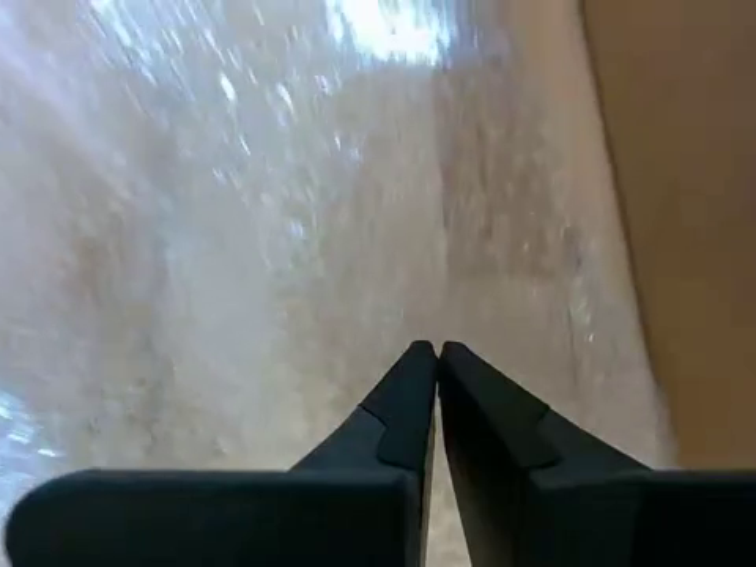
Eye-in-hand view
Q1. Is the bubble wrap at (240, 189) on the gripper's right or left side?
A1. Left

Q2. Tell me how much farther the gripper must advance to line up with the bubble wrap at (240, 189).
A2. ~4.7 cm

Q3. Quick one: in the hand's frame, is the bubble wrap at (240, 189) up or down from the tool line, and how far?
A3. Up 3.1 cm

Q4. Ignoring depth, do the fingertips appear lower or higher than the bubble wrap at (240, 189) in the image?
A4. Lower

